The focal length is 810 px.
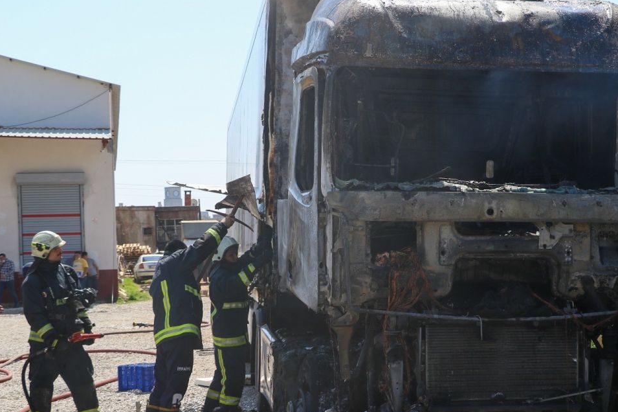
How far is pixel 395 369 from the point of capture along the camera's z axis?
15.3ft

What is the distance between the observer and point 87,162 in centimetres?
2356

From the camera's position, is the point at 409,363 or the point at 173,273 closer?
the point at 409,363

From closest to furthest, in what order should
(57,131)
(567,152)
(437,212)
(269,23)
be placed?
(437,212), (567,152), (269,23), (57,131)

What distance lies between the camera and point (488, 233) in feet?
15.4

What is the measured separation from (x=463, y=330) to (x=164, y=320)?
353 centimetres

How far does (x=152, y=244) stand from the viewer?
45277 mm

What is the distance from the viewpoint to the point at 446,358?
466 cm

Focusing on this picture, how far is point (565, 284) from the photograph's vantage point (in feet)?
15.2

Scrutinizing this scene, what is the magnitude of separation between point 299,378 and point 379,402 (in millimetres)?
1094

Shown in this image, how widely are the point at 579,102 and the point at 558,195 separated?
983 millimetres

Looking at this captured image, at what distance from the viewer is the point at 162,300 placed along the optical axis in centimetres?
746

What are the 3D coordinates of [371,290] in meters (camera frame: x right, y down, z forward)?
(0.35, 0.48, 4.59)

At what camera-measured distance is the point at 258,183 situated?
7200 millimetres

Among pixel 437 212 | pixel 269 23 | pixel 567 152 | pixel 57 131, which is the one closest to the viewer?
pixel 437 212

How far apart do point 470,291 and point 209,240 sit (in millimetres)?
3061

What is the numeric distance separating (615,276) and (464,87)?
5.00 feet

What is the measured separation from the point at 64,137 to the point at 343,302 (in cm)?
1858

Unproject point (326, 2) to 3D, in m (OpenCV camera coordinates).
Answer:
(0.11, -1.33, 5.34)

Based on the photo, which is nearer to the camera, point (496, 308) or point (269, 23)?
point (496, 308)

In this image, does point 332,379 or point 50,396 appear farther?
point 50,396

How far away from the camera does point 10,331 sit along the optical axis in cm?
1729

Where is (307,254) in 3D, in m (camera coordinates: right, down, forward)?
(-0.01, 0.30, 5.09)
